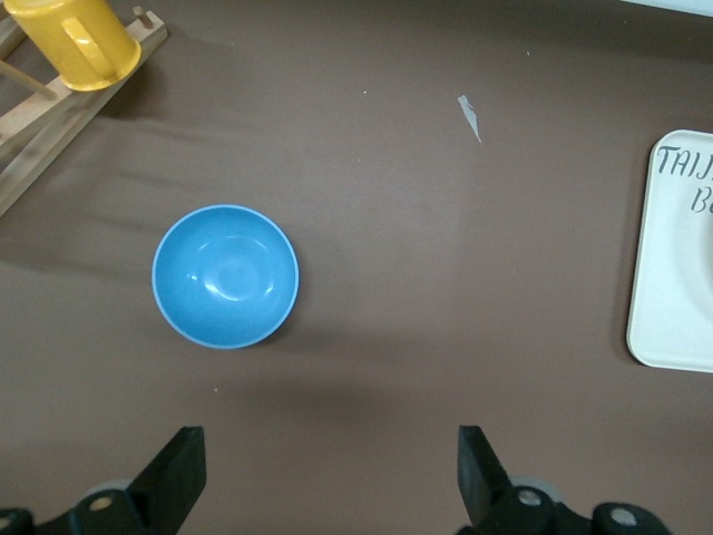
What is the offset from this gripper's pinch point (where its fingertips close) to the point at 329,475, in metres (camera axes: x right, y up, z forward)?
(-0.023, -0.155, 0.297)

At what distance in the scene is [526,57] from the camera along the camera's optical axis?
0.463 m

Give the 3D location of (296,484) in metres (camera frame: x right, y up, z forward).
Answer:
(-0.068, -0.226, 0.459)

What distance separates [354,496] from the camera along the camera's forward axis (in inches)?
18.24

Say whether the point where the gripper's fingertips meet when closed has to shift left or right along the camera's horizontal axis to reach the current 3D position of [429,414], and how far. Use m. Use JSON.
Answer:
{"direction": "right", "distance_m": 0.085}

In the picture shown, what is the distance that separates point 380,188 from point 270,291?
15.7 cm

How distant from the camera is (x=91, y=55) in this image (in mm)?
338

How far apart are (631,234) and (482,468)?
45.8cm

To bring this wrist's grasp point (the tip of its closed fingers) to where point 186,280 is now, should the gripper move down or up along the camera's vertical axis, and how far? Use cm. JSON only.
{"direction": "up", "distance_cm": 5.5}

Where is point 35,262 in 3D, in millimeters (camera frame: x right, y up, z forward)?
(-331, 10, 435)

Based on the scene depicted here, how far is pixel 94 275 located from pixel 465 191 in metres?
0.397

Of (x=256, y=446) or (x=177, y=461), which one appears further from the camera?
(x=256, y=446)

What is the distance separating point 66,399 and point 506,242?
49.0 centimetres

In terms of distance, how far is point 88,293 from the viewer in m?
0.439

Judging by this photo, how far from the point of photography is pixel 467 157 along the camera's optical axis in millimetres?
462

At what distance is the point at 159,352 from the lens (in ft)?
1.463

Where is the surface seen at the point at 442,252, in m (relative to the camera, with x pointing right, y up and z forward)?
(0.089, 0.022, 0.463)

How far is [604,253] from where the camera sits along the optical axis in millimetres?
476

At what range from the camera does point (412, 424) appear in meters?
0.466

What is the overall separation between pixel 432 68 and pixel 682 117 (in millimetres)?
287

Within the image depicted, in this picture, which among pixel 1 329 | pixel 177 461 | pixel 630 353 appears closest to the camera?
pixel 177 461

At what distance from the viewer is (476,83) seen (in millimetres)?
460

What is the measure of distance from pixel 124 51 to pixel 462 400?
0.466 m

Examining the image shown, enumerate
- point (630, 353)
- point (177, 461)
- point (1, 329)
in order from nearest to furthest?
point (177, 461) → point (1, 329) → point (630, 353)

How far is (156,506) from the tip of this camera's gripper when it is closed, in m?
0.066

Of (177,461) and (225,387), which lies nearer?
(177,461)
